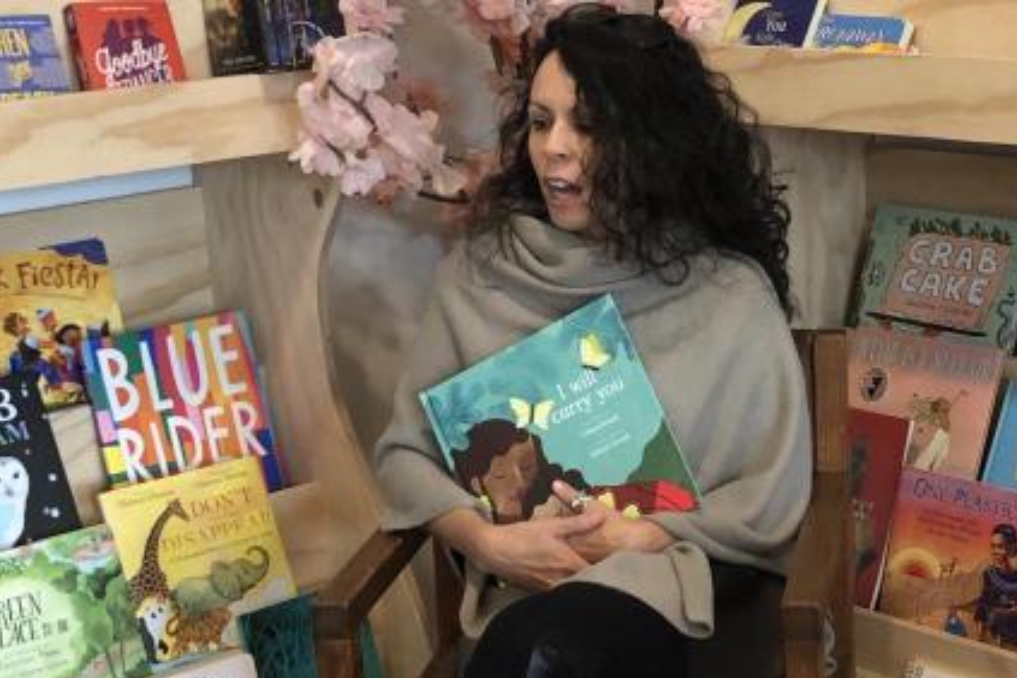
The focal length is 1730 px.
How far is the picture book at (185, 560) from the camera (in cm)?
233.4
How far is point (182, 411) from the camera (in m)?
2.36
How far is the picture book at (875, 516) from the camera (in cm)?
243.9
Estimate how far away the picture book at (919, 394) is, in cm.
240.4
